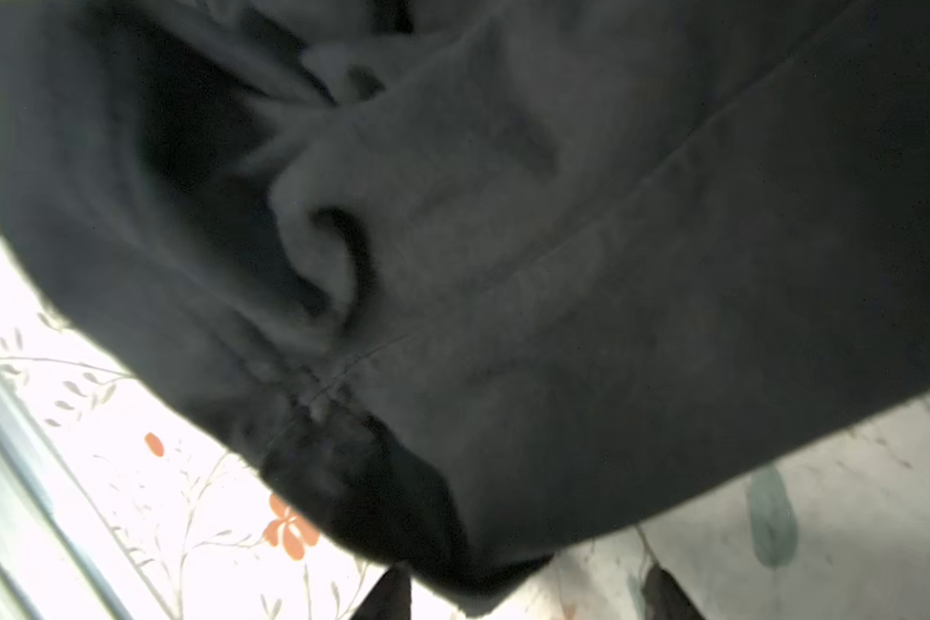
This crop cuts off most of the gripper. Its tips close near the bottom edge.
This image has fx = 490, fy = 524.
* **horizontal and vertical gripper correction for the cloth at 526,202:** 0.0 inches to the right, 2.5 inches up
* **lens-to-cloth at 526,202 distance:** 3.8 inches
